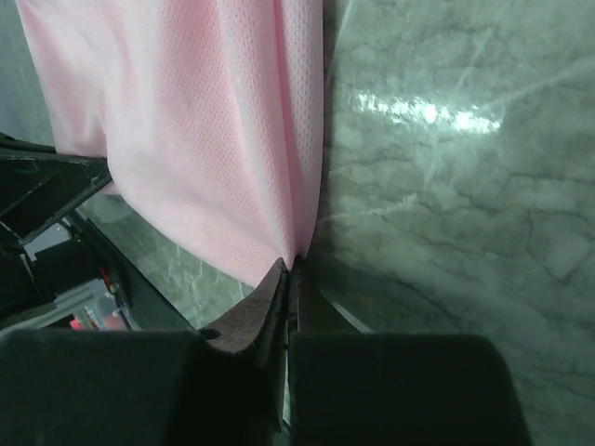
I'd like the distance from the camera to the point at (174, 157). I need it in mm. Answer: approximately 156 millimetres
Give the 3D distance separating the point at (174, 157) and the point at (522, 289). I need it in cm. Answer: approximately 13.6 centimetres
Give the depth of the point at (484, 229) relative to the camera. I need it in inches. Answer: approximately 3.4 inches
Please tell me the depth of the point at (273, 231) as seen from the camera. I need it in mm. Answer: approximately 135 millimetres
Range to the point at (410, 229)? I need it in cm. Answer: approximately 10.4 centimetres
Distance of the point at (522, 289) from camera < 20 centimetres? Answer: yes
